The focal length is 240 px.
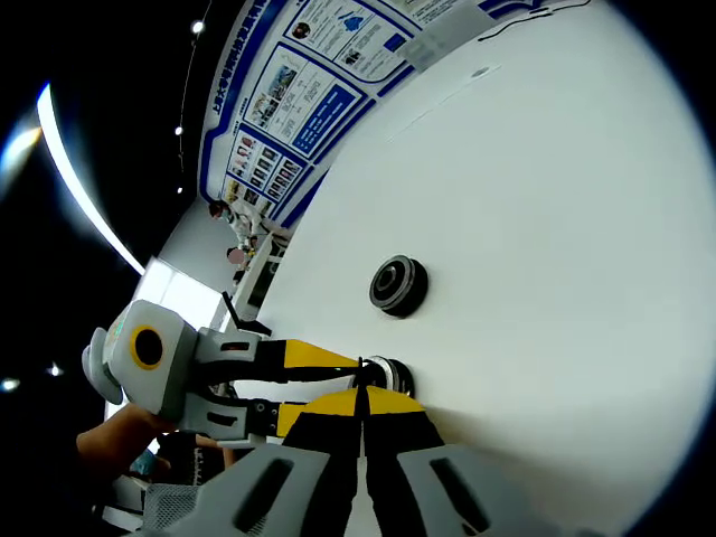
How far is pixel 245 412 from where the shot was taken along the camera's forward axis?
112 mm

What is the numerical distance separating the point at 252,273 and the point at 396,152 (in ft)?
5.775

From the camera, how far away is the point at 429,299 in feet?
0.498

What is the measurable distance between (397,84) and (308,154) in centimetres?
135.7

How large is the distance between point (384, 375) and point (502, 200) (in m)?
0.136

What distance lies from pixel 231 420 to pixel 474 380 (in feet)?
0.464

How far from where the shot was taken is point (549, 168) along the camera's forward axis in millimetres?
107

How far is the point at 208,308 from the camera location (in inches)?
130.57

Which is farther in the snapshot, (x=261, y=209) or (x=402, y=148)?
(x=261, y=209)

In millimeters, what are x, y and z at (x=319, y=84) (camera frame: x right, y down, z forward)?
(-407, -1815, 1652)

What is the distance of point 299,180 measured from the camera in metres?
2.879

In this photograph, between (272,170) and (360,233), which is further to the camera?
(272,170)

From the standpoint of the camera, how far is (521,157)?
5.15 inches

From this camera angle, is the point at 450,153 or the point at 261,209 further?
the point at 261,209

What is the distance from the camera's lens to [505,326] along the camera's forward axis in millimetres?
99

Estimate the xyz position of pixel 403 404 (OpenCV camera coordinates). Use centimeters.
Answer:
(1.7, 5.3, 8.8)

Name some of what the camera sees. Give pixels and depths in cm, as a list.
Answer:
- small metal wheel [388,375]: 12.2 cm

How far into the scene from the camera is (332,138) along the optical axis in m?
2.229
